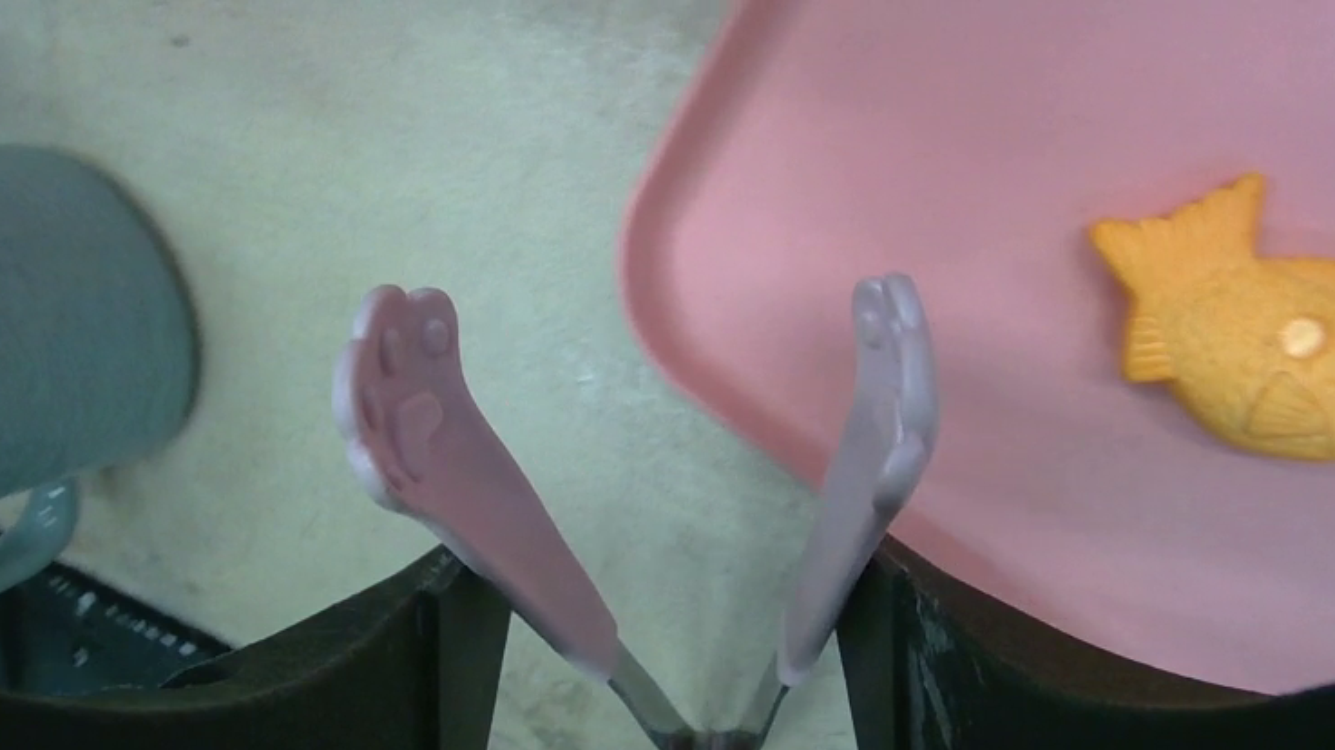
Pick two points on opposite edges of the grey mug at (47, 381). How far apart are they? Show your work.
Physical size ≈ 13.6 cm
Edge pixels: (47, 151), (47, 566)
Apparent size = 566 − 151 = 415 px
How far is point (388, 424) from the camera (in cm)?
9.1
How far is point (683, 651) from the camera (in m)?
0.228
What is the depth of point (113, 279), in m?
0.220
